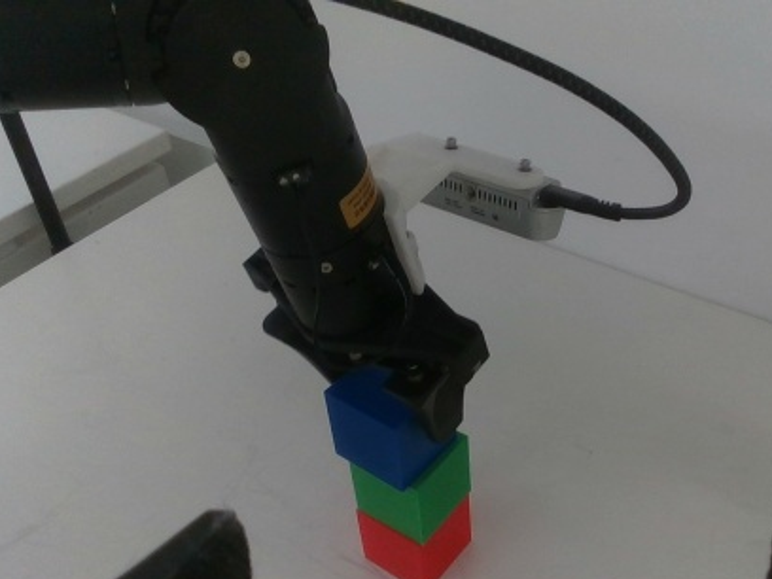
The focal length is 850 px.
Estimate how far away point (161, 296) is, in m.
0.757
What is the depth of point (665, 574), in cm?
53.8
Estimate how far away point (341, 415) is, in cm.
45.1
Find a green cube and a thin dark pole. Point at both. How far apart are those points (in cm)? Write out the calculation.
Green cube: at (413, 509), depth ≈ 48.0 cm
Thin dark pole: at (21, 142), depth ≈ 80.3 cm
Difference in the image plane ≈ 47.5 cm
Depth difference = 80.3 - 48.0 = 32.3 cm
Distance = √(difference in the image plane² + depth difference²) = √(47.5² + 32.3²) = 57.4 cm
